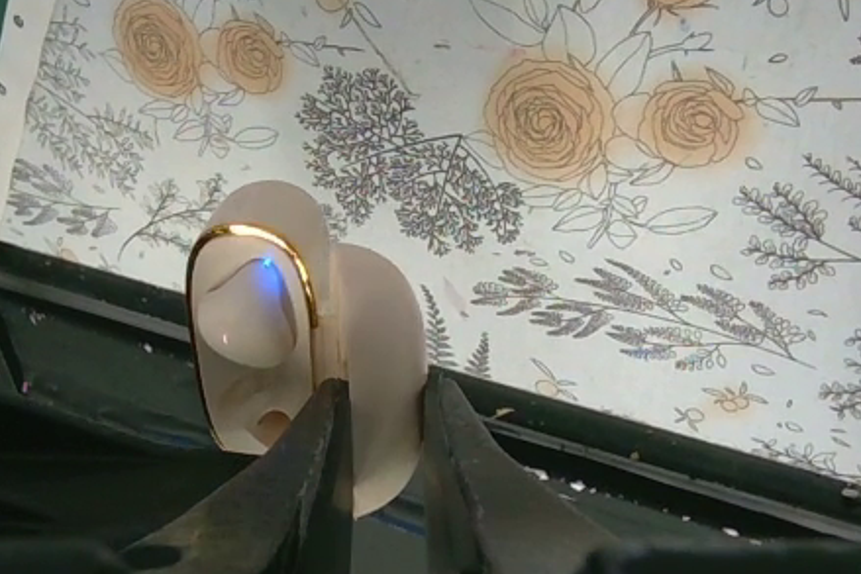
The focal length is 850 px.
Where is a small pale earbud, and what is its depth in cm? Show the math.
Position in the image: (242, 310)
Opposite edges: (223, 280), (283, 360)
Apparent size = √((283 - 223)² + (360 - 280)²) = 100 px
Real size ≈ 1.7 cm
Distance from the camera = focal length × real size / apparent size = 850 × 1.7 / 100 = 14.4 cm
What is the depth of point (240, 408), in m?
0.16
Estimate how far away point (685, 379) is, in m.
0.28
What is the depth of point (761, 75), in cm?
21.9
